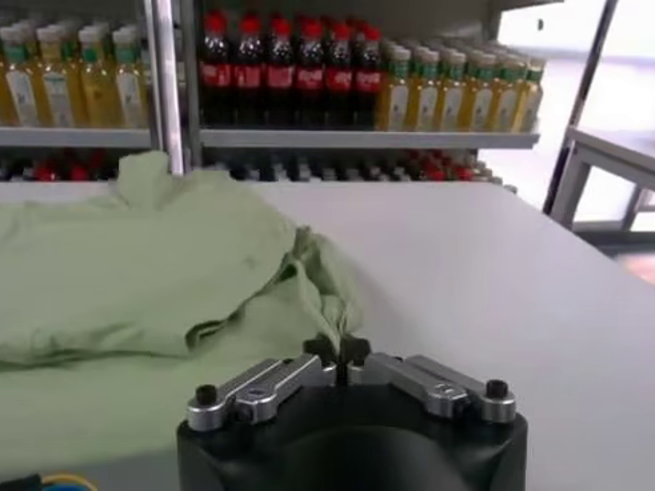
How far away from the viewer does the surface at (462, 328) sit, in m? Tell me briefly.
From the viewpoint of this photo, the surface at (462, 328) is 0.339 m away.

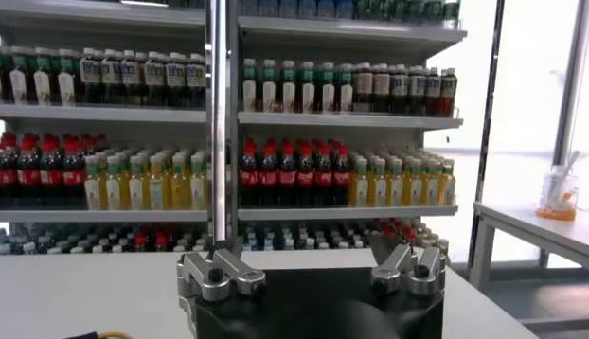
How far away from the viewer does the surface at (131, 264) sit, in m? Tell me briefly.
From the viewpoint of this photo, the surface at (131, 264) is 0.583 m away.

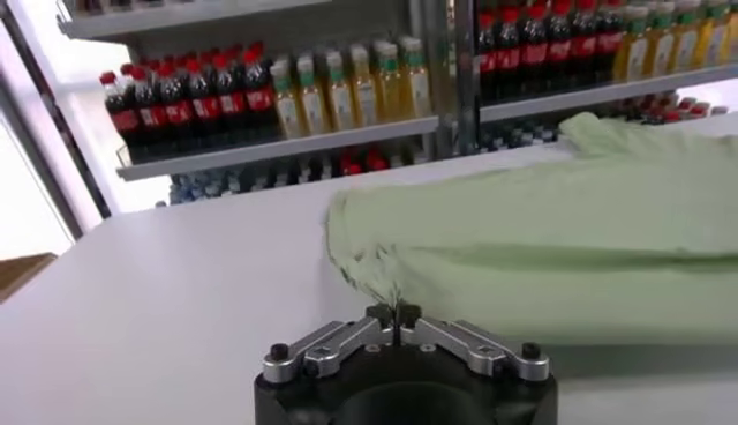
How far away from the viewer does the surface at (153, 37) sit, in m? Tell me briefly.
From the viewpoint of this photo, the surface at (153, 37) is 1.209 m away.

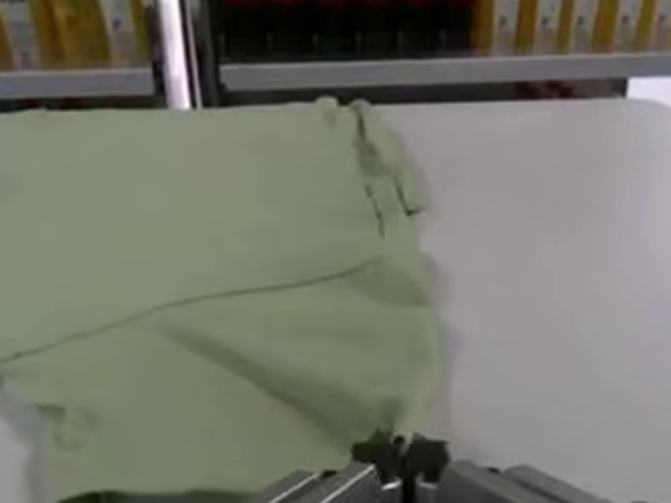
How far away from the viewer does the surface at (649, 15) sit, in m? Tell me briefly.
From the viewpoint of this photo, the surface at (649, 15) is 1.176 m away.

